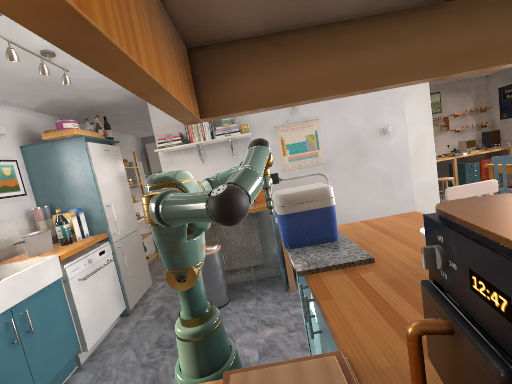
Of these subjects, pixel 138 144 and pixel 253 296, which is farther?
pixel 138 144

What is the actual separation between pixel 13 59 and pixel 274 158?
6.937ft

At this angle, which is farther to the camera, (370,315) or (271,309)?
(271,309)

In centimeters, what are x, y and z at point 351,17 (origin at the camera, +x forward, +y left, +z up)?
(21.3, -8.4, 15.3)

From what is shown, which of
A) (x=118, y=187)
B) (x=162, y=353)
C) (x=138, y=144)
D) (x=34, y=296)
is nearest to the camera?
(x=34, y=296)

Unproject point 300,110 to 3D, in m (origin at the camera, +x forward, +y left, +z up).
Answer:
(2.683, -0.492, 0.900)

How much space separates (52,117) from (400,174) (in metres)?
4.078

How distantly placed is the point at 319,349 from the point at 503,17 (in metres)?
1.175

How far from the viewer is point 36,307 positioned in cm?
163.0

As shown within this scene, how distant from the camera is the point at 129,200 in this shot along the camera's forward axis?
2.973 meters

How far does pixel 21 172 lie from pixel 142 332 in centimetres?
190.5

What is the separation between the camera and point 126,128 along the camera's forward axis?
13.351ft

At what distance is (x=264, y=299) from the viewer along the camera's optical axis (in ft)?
7.951

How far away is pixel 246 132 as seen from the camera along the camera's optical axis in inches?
103.81

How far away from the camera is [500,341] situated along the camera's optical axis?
240 millimetres

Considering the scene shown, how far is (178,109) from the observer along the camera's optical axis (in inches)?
6.92

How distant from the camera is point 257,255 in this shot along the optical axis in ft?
9.058

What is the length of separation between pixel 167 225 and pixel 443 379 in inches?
23.30

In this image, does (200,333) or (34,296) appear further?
(34,296)

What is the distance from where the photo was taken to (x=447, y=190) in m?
1.899

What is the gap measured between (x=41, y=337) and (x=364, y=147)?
3244 millimetres

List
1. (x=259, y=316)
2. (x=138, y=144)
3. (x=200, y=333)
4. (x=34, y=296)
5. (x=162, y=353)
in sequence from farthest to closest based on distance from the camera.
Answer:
(x=138, y=144) > (x=259, y=316) > (x=162, y=353) > (x=34, y=296) > (x=200, y=333)

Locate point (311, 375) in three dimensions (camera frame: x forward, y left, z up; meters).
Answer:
(0.420, -0.096, -0.317)
